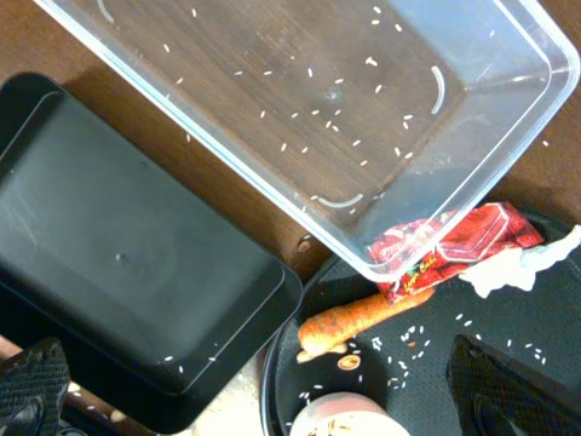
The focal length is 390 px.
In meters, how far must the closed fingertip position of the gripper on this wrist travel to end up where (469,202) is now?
0.205

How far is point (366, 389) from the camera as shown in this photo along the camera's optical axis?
390mm

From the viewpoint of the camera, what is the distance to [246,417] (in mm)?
384

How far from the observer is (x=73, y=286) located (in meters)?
0.329

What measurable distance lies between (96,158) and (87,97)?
48mm

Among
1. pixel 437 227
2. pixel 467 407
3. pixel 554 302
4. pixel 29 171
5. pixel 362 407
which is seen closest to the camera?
pixel 467 407

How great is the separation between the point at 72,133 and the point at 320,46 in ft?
0.695

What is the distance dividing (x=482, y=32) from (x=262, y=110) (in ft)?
0.547

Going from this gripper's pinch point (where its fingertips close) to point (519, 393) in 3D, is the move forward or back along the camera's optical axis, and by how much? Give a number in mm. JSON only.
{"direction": "back", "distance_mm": 22}

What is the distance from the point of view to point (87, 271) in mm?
328

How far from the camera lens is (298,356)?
37.0 cm

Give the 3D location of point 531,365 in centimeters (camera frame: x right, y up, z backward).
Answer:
(24.1, -14.8, -41.0)

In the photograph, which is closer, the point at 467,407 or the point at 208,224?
the point at 467,407

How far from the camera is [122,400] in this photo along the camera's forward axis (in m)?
0.328

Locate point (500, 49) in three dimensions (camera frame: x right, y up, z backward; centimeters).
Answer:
(14.3, 11.6, -28.0)

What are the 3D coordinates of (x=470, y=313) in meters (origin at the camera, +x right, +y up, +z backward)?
(0.171, -0.091, -0.388)

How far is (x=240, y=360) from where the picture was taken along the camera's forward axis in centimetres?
34.0

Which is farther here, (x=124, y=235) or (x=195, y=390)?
(x=195, y=390)

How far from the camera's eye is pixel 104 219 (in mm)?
321

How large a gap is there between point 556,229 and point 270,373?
290 mm

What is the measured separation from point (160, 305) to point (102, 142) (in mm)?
149

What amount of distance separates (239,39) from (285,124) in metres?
0.075

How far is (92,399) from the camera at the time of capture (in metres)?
0.356

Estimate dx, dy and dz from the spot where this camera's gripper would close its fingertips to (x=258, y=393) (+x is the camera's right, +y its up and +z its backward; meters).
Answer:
(-0.023, -0.135, -0.283)

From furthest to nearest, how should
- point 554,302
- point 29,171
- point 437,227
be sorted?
point 554,302
point 29,171
point 437,227

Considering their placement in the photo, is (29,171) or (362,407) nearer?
(29,171)

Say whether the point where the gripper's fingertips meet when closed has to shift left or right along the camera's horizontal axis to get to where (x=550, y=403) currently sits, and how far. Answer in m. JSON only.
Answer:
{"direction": "right", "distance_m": 0.050}
